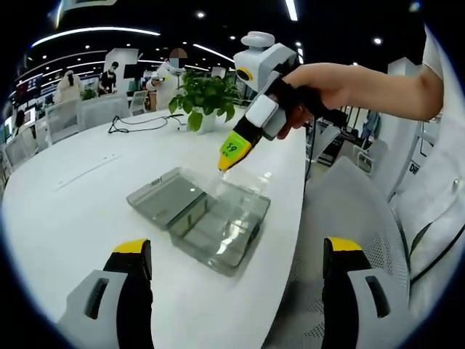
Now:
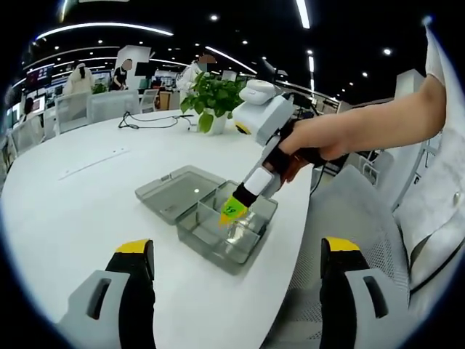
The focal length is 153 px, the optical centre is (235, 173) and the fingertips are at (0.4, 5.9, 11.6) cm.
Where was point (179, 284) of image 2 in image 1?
[176, 289]
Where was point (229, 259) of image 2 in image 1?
[222, 262]
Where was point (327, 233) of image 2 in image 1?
[323, 228]
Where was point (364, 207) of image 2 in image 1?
[360, 200]
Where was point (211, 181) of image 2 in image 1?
[201, 182]
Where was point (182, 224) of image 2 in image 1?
[174, 229]
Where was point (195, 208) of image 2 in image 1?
[186, 211]
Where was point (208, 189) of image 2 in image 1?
[199, 190]
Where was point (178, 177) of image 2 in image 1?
[168, 180]
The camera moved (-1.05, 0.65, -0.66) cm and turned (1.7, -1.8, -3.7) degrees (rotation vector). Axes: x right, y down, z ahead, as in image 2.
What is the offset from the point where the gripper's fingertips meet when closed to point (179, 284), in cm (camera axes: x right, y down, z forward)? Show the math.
Same point in image 1: (176, 289)
Lens distortion: too large to triangulate
Depth by eye ≈ 15.5 cm
Right of the camera ≈ -7.5 cm
Down from the camera ≈ 14.8 cm
From the fingertips = (right, down, depth) - fingertips = (-7.5, 14.8, 15.5) - (0.4, 5.9, 11.6) = (-7.9, 8.9, 3.9) cm
Would closing now pinch that exact spot? no
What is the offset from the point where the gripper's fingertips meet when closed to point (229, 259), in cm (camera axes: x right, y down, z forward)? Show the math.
Same point in image 1: (222, 262)
Lens distortion: too large to triangulate
Depth by eye ≈ 16.7 cm
Right of the camera ≈ -0.8 cm
Down from the camera ≈ 10.5 cm
From the fingertips = (right, down, depth) - fingertips = (-0.8, 10.5, 16.7) - (0.4, 5.9, 11.6) = (-1.2, 4.6, 5.1) cm
Would closing now pinch that exact spot? no
